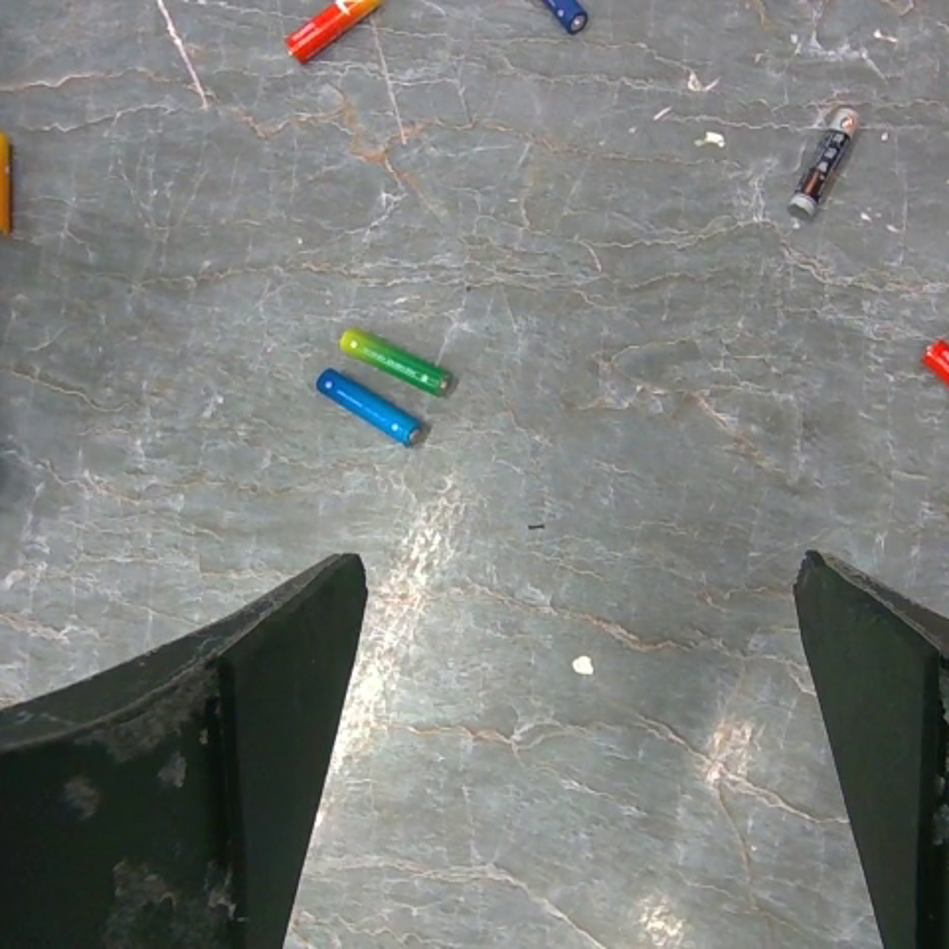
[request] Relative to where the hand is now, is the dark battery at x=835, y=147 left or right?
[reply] Right, no doubt.
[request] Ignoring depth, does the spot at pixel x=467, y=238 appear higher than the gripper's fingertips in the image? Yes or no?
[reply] Yes.
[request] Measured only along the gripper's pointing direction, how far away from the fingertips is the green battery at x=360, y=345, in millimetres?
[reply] Something like 140 mm.
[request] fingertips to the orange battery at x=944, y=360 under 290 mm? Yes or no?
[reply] yes
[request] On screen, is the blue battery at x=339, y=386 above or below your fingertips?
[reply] The blue battery at x=339, y=386 appears above the fingertips in the camera image.
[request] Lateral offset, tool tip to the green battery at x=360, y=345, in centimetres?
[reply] Looks like 8.0 cm left.
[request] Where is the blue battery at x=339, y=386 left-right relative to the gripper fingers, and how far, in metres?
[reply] Just about 0.088 m left.
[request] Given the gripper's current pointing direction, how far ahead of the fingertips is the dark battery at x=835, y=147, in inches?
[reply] 7.4 in more.
